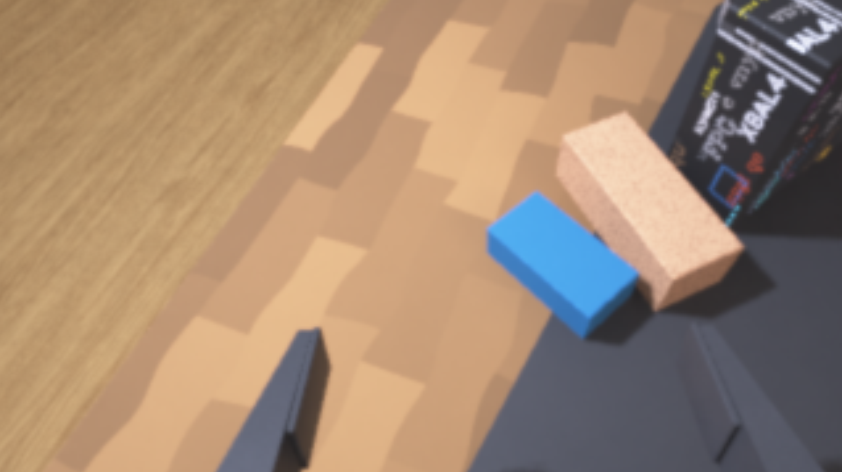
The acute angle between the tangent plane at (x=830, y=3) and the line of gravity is 90°.
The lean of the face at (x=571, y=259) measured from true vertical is 90°.
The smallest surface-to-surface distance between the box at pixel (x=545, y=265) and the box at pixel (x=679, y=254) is 5 mm.
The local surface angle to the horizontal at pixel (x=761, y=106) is 90°.
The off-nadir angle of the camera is 35°.
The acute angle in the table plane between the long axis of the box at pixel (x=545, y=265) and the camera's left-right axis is 51°.
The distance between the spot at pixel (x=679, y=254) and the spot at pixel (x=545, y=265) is 48 mm.
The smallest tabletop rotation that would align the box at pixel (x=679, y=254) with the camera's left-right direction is 67°.
